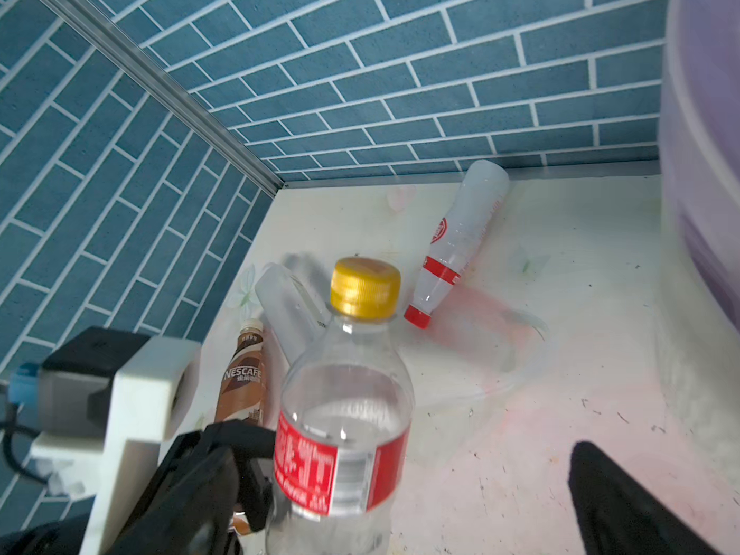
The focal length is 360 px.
**Question:** Taking the top-left corner as the origin, which would have the maximum y pixel coordinate, the bottle located at (353, 467) or the yellow cap located at (377, 274)?
**Answer:** The bottle

**Question:** With +z pointing forward from the camera, does the bottle located at (353, 467) have the lesser z coordinate compared with the red cap located at (412, 313)?
**Answer:** Yes

